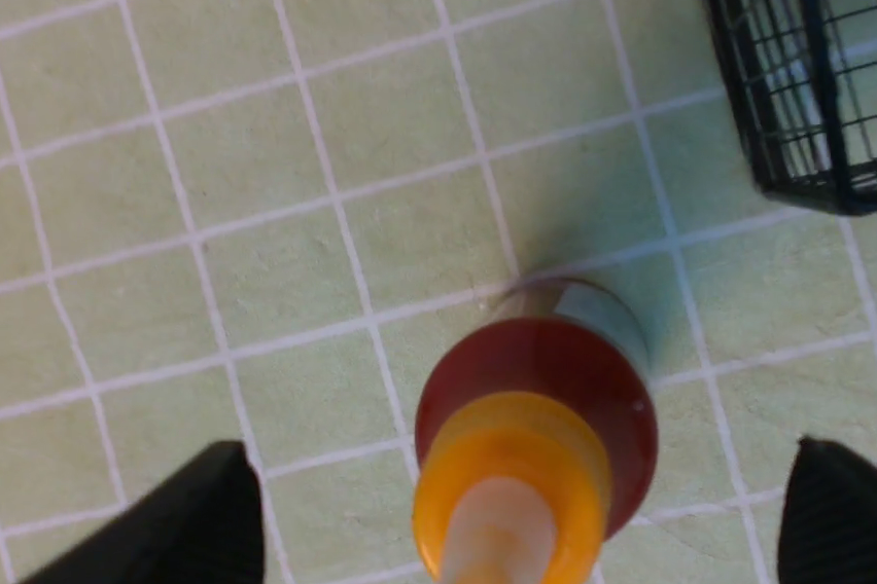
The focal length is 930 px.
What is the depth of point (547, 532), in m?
0.130
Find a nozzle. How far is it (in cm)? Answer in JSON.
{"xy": [499, 543], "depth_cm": 12.2}
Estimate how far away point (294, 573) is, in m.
0.296
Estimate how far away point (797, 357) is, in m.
0.269
